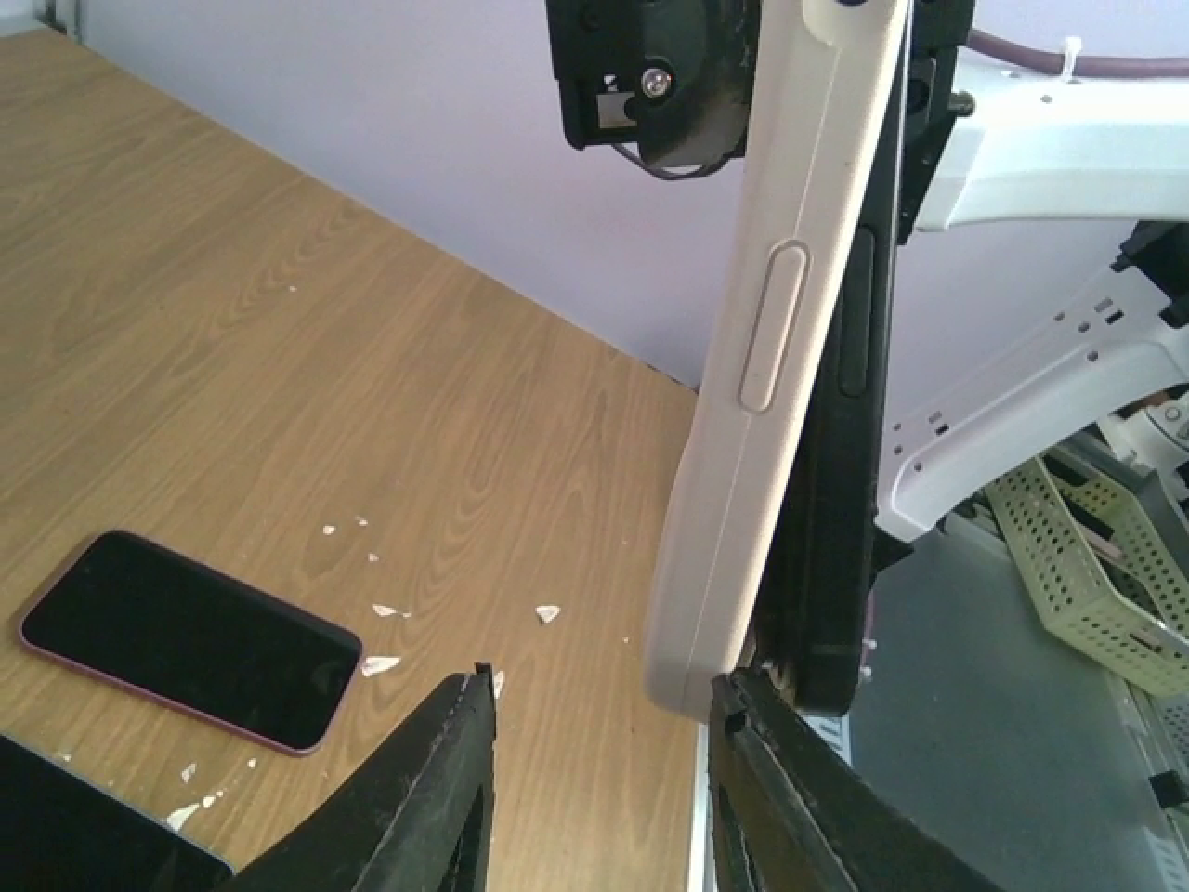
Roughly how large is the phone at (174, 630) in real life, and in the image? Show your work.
Physical size: about 14.4 cm
Edges: (58, 581), (338, 701)
Size in pixels = sqrt((338 - 58)^2 + (701 - 581)^2) = 305 px
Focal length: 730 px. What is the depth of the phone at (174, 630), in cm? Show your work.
Depth = focal length * physical size / size in pixels = 730 * 14.4 / 305 = 34.5 cm
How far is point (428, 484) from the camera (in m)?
0.51
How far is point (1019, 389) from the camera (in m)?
0.42
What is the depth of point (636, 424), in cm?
67.1
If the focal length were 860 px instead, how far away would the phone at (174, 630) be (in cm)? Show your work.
Depth = focal length * physical size / size in pixels = 860 * 14.4 / 305 = 40.6 cm
